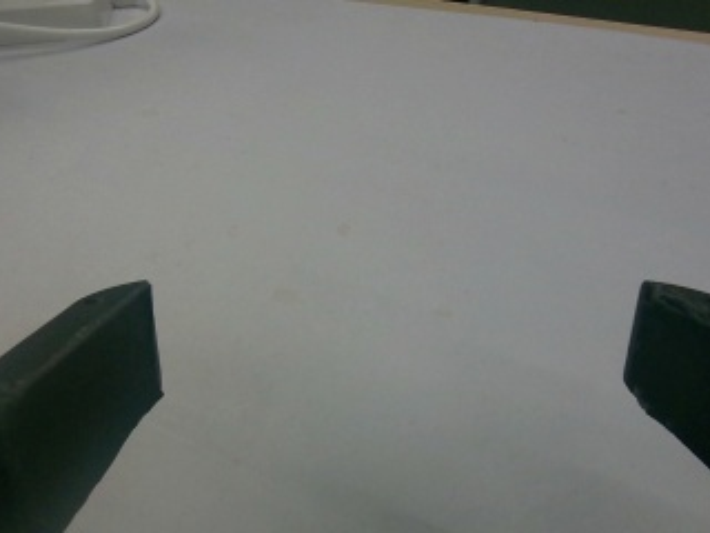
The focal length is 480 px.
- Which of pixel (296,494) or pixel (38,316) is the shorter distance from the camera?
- Pixel (296,494)
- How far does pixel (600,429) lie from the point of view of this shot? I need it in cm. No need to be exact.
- ~15 cm
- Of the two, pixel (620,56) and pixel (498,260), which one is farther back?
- Pixel (620,56)
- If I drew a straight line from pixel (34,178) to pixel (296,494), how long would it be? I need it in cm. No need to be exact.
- ~21 cm
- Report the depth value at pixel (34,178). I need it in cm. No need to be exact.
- ~24 cm
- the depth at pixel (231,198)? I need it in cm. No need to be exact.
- ~23 cm
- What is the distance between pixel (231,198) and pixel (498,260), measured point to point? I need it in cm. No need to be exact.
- ~12 cm
